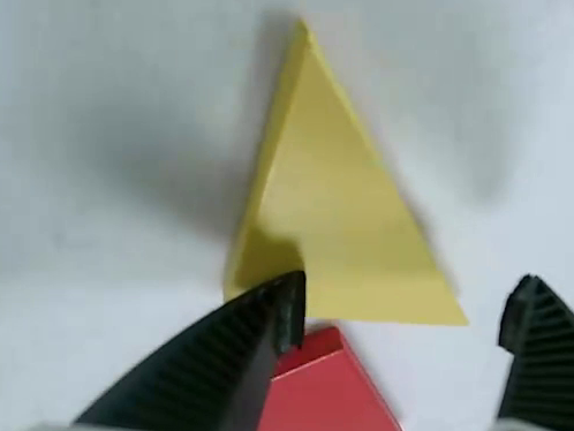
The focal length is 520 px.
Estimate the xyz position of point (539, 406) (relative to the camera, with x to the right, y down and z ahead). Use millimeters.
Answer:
(42, 32, 85)

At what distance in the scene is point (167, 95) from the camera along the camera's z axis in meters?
0.104

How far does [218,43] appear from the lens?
0.325 ft

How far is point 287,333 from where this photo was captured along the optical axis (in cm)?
11.9

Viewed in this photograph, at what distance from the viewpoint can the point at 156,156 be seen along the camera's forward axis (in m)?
0.110

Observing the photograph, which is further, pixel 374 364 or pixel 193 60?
pixel 374 364

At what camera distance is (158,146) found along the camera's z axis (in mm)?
109

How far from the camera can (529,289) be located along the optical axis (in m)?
0.109

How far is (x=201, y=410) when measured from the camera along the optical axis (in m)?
0.088

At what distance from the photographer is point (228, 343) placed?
0.333 ft

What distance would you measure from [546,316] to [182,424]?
73 millimetres

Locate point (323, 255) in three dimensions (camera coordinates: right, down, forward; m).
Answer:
(0.009, 0.009, 0.123)

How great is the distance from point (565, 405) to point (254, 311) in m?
0.060

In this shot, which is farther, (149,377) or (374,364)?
(374,364)

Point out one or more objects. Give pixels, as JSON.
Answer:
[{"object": "yellow triangle", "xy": [335, 227]}, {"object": "red triangle", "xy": [325, 400]}]

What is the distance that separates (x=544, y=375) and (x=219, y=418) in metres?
0.057
